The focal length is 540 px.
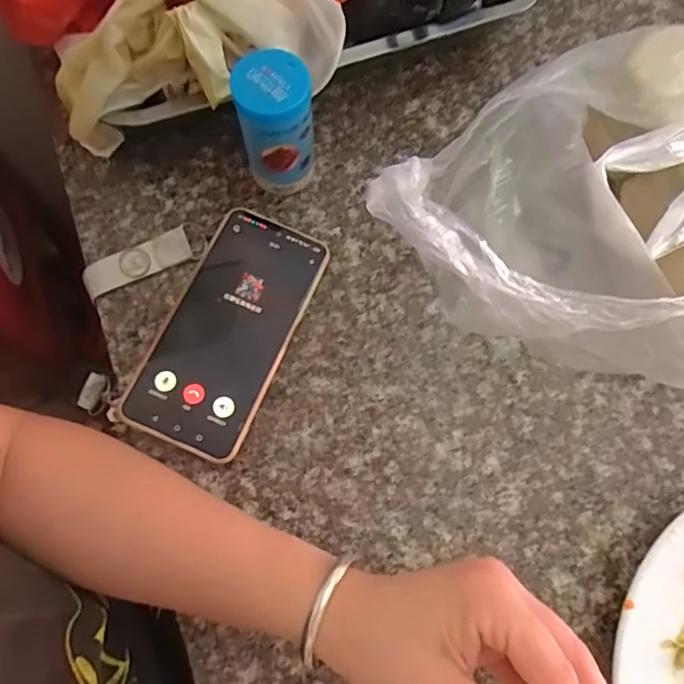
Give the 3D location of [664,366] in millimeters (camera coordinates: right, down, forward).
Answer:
(147, 11, 249)

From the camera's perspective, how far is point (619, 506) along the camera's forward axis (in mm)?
337

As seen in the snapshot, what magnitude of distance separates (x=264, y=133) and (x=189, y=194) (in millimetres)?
95

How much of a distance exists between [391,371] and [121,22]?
0.278m

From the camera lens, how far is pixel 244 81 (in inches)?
12.99

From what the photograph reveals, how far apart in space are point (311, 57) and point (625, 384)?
309 mm

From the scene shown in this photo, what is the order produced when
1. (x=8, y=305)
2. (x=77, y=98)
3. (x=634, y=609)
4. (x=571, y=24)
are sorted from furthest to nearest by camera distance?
(x=8, y=305) → (x=571, y=24) → (x=77, y=98) → (x=634, y=609)

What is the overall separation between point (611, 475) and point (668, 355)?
0.128 meters

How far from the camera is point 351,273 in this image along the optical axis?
38.4cm

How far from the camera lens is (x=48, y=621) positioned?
0.254 meters

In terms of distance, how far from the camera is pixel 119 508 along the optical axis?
28.0 centimetres

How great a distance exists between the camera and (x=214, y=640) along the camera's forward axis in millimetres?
312

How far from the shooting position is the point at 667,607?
30.0cm

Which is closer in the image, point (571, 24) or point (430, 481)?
point (430, 481)

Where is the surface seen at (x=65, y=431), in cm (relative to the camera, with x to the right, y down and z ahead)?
(-15.7, 5.1, 30.6)

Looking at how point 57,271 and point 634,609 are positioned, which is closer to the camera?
point 634,609

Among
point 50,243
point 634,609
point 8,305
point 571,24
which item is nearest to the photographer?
point 634,609

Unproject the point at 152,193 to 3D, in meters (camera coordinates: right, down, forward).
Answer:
(-0.144, -0.112, 0.405)

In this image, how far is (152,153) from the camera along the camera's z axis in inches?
16.39

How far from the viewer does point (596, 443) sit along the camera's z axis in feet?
1.144

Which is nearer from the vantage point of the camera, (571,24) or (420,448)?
(420,448)

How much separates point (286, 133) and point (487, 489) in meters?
0.258
